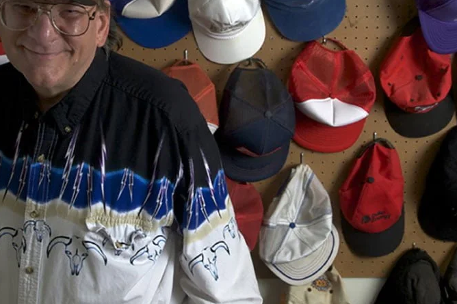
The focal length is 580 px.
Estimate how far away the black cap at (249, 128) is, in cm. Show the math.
Endpoints: (260, 60), (244, 183)
Real size ≈ 38.1 cm
Size in the image = √((260 − 244)² + (183 − 60)²) = 124 px
Distance from the camera = focal length × real size ÷ size in the image = 580 × 38.1 ÷ 124 = 178.2 cm
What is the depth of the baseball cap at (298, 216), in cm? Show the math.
Endpoints: (299, 163), (298, 285)
Real size ≈ 39.7 cm
Size in the image = √((299 − 298)² + (285 − 163)²) = 122 px
Distance from the camera = focal length × real size ÷ size in the image = 580 × 39.7 ÷ 122 = 188.7 cm
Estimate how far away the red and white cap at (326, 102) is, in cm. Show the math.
Endpoints: (330, 38), (330, 152)
Real size ≈ 36.0 cm
Size in the image = 152 − 38 = 114 px
Distance from the camera = focal length × real size ÷ size in the image = 580 × 36.0 ÷ 114 = 183.2 cm
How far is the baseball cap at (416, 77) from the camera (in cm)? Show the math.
Endpoints: (414, 17), (420, 137)
Real size ≈ 37.8 cm
Size in the image = √((420 − 414)² + (137 − 17)²) = 120 px
Distance from the camera = focal length × real size ÷ size in the image = 580 × 37.8 ÷ 120 = 182.7 cm
